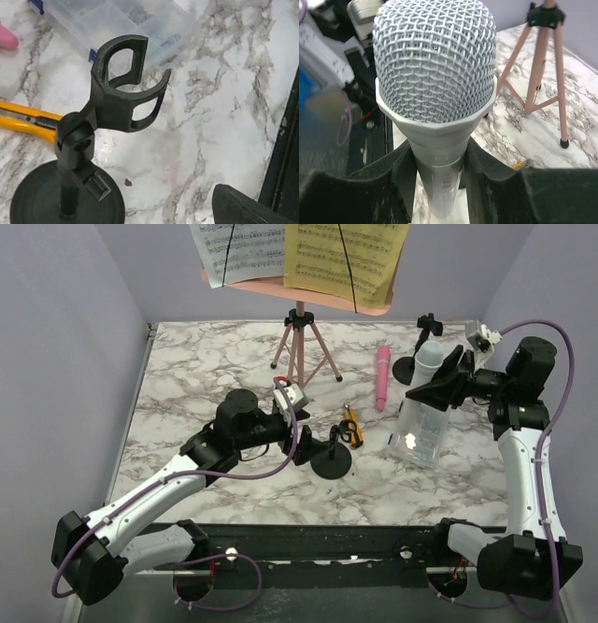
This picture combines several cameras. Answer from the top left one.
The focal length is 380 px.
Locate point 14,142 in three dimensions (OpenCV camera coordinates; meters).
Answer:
(-0.148, 0.033, 0.399)

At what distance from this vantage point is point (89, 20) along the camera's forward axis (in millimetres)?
457

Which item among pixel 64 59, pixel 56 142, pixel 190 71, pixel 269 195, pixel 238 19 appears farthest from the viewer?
pixel 238 19

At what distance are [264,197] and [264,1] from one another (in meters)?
0.324

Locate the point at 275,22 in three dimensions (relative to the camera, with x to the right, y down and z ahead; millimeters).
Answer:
(187, -133, 589)

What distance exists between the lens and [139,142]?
0.432 meters

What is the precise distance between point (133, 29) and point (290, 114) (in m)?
0.230

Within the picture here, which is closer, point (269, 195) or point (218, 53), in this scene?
point (269, 195)

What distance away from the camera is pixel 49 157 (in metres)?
0.399

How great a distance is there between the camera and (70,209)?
0.340 metres

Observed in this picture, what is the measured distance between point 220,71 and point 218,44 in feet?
0.154

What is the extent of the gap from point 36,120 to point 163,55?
0.169 m

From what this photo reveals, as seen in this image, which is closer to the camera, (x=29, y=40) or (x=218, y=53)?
(x=29, y=40)

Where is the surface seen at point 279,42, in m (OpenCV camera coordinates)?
(0.187, -0.099, 0.569)

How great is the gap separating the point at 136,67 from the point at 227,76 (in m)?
0.315

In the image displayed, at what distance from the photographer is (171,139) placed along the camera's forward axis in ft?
1.456

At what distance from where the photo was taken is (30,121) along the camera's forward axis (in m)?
0.401

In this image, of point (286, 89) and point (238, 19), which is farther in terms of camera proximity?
point (238, 19)

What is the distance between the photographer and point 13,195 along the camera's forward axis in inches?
14.13

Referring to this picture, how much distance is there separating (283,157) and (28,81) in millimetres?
322

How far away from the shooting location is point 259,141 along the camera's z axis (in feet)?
1.540

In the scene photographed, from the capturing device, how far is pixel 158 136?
0.443 meters

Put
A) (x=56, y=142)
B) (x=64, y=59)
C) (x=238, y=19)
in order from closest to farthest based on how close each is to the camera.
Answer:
(x=56, y=142) → (x=64, y=59) → (x=238, y=19)
